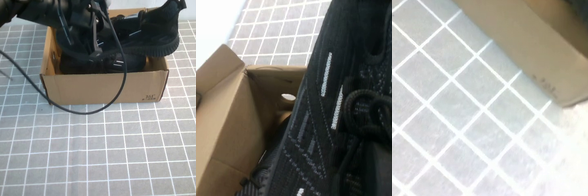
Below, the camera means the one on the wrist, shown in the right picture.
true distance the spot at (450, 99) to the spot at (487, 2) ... 11.1 centimetres
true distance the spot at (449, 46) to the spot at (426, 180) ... 14.6 centimetres
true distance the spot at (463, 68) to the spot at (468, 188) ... 13.0 centimetres
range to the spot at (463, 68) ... 44.2 centimetres
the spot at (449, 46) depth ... 44.5 centimetres
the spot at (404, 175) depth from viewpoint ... 40.7 centimetres
